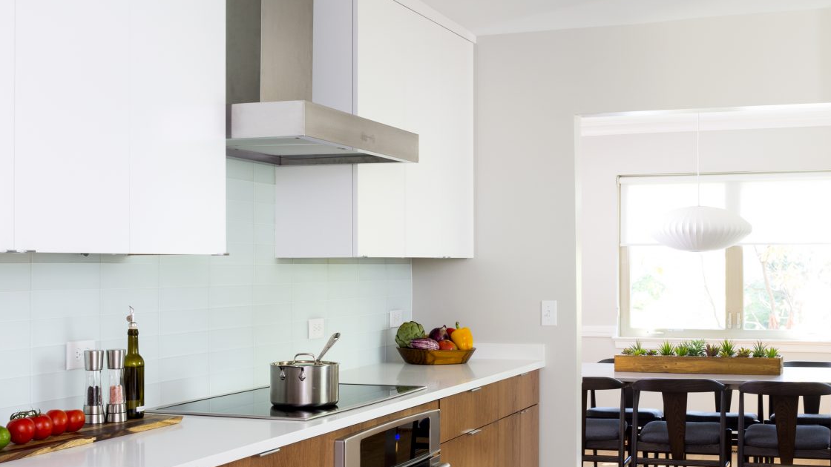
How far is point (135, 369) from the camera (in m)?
2.930
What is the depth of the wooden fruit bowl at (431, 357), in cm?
462.1
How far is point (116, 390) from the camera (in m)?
2.795
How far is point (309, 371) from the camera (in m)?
3.086
